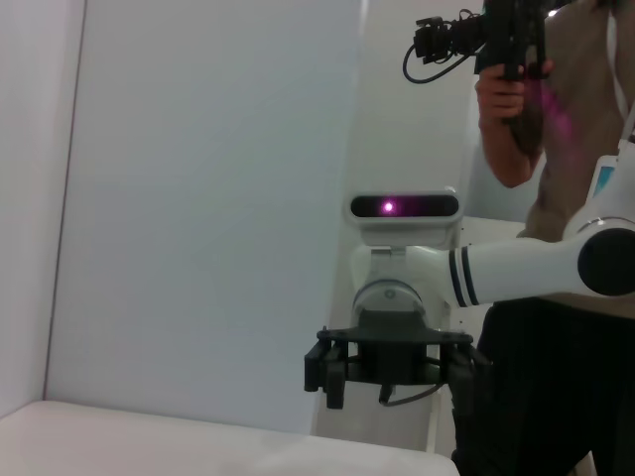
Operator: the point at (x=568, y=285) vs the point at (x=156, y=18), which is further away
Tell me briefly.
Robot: The point at (x=156, y=18) is further away.
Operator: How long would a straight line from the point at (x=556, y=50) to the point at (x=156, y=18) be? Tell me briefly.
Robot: approx 57.5 centimetres
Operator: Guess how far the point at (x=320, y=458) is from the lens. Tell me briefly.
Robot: I'd estimate 79.0 centimetres.
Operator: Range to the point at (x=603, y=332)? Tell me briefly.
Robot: Roughly 92.8 centimetres.
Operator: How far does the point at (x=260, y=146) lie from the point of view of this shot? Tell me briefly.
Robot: Close to 86.4 centimetres.
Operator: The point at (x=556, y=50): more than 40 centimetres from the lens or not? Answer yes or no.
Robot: yes
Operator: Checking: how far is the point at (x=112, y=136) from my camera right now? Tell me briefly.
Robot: 87.6 centimetres.
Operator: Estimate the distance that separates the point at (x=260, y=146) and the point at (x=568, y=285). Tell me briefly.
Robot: They're about 46.5 centimetres apart.
